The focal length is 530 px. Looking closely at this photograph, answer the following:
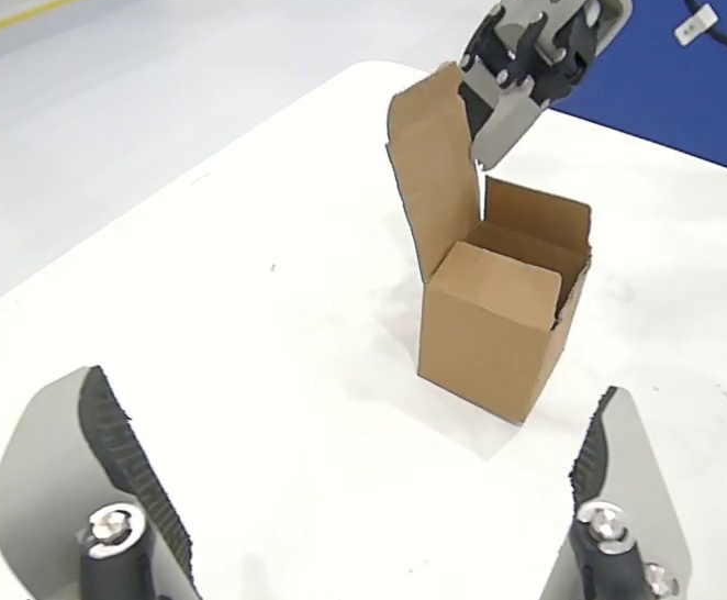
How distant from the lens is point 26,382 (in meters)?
0.34

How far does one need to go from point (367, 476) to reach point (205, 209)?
29.7cm

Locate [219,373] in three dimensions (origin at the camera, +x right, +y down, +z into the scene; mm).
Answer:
(-97, 49, 357)

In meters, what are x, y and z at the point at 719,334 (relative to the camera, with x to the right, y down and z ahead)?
(0.290, 0.025, 0.410)

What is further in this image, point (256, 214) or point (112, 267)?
point (256, 214)

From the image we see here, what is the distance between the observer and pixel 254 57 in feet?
8.51

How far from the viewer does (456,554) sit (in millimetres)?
269

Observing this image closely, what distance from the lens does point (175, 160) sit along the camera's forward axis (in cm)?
191.7

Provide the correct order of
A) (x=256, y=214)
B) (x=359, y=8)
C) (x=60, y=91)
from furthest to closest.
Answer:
1. (x=359, y=8)
2. (x=60, y=91)
3. (x=256, y=214)

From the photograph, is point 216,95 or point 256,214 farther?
point 216,95

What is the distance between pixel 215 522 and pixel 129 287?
21.0 cm

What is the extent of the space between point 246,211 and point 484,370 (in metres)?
0.27

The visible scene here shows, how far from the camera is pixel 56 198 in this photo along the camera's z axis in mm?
1718

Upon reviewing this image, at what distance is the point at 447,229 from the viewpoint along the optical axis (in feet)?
1.06

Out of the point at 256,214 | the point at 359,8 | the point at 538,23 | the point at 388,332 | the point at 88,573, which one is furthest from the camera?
the point at 359,8

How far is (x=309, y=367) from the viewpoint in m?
0.36

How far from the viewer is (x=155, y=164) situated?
188.8 cm

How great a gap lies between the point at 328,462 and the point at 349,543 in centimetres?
5.3

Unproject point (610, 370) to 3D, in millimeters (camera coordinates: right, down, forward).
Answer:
(182, 51, 375)

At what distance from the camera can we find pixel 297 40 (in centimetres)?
278.0

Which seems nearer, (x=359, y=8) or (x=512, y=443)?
(x=512, y=443)

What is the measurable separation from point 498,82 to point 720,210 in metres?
0.36

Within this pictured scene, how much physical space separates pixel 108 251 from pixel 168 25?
9.245 feet
